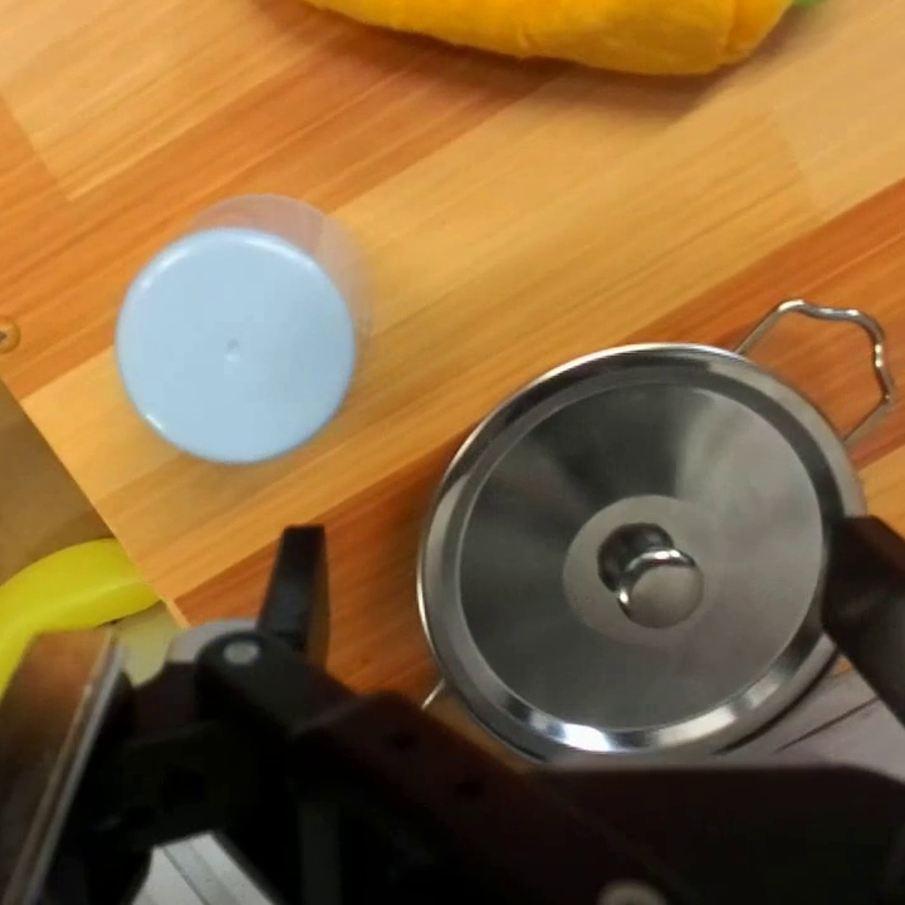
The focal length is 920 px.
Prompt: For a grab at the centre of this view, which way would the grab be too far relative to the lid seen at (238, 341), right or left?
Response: Right.

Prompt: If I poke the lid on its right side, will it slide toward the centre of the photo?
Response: No.

